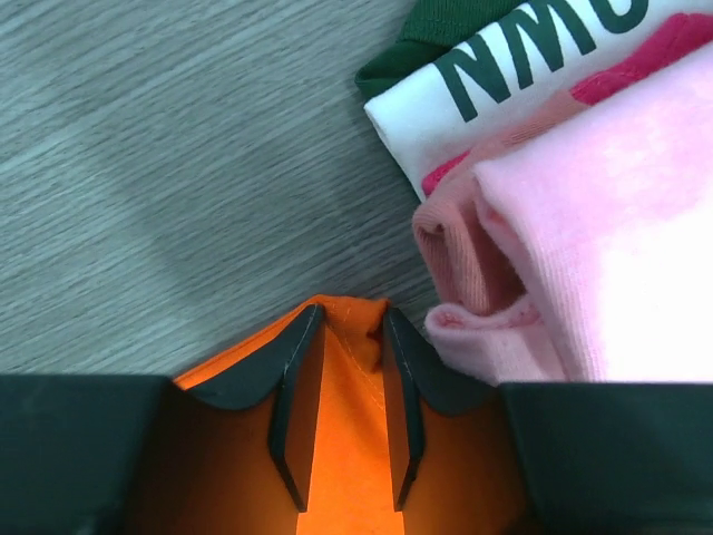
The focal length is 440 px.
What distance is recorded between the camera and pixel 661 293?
0.206 ft

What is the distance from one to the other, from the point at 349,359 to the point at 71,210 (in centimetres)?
10.4

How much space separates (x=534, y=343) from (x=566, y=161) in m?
0.031

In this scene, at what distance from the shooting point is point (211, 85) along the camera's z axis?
0.443ft

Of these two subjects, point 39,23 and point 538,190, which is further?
point 39,23

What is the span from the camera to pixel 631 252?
0.062 meters

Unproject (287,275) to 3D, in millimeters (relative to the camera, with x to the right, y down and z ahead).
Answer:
(-24, 3, 149)

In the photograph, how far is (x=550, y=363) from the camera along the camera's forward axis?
7.4cm

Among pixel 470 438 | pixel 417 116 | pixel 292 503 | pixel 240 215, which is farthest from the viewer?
pixel 240 215

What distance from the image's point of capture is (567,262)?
0.064m

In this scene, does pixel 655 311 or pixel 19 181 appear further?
pixel 19 181

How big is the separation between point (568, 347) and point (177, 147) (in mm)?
126

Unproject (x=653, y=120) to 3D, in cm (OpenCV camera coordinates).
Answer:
(4.5, -2.2, 6.5)

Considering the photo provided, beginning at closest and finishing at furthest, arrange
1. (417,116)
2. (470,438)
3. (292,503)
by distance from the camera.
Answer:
(470,438) → (292,503) → (417,116)

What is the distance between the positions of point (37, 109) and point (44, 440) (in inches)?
5.58

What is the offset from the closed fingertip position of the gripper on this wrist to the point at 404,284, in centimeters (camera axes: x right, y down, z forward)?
(1.9, -1.2, 0.2)

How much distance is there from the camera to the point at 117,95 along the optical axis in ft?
0.441

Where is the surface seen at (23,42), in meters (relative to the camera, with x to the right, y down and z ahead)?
(-0.101, -0.067, 0.130)

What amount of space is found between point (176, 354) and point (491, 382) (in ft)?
0.375

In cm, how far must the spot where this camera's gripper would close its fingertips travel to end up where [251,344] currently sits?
3.6

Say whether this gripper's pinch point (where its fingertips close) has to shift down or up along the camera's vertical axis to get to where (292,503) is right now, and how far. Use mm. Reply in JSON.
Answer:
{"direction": "down", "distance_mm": 27}

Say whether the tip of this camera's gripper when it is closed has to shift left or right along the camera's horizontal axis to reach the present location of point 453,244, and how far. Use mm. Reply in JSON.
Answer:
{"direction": "right", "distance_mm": 19}

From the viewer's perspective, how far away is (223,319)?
0.151 meters

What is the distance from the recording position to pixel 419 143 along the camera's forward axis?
0.122 metres

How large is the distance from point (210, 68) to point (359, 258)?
2.99 inches

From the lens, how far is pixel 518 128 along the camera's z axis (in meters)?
0.096

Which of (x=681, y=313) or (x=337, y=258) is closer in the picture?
(x=681, y=313)
